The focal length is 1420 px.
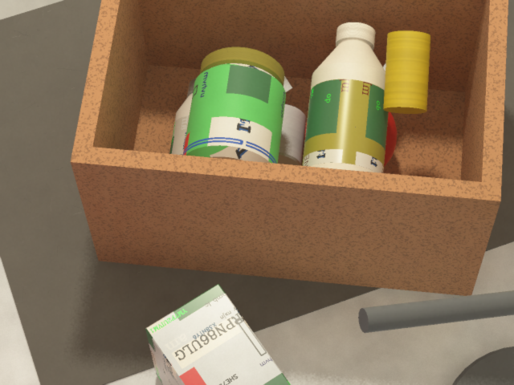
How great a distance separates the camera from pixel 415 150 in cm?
118.2

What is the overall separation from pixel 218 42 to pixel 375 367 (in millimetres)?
300

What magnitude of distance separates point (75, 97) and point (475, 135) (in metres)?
0.356

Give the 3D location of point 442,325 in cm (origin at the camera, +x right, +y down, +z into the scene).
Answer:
(14.6, 10.5, 111.6)

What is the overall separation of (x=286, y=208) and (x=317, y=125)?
0.242 feet

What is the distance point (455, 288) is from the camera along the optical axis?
3.655 feet

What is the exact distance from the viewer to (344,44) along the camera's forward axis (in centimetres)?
108.6

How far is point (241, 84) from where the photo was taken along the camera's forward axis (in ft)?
3.448

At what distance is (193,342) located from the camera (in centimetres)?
100.6

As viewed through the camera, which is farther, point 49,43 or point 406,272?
point 49,43

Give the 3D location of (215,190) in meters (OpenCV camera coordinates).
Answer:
(-0.029, -0.001, 1.007)

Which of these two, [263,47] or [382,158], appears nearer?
[382,158]

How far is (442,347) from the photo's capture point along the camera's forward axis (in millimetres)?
1108

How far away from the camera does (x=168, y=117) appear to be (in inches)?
47.25

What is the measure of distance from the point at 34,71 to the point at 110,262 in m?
0.196

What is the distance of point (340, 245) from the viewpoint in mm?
1067

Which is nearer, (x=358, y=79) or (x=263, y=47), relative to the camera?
(x=358, y=79)

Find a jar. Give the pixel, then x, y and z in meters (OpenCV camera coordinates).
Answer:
(237, 107), at (-0.014, -0.063, 1.042)
